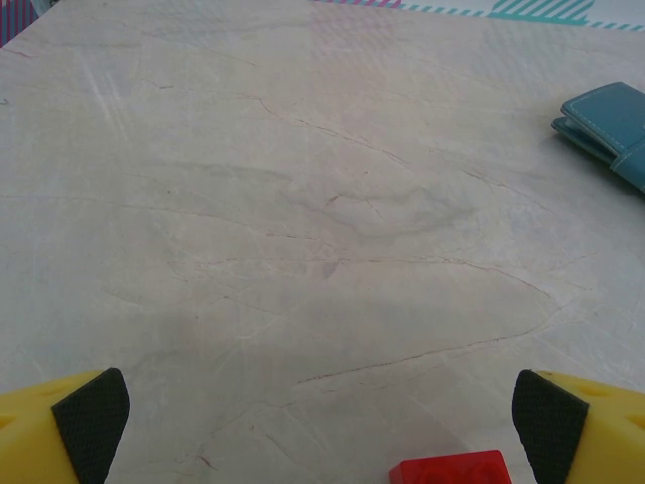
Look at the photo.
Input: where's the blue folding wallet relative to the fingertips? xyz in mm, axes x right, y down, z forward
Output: (156, -102, 122)
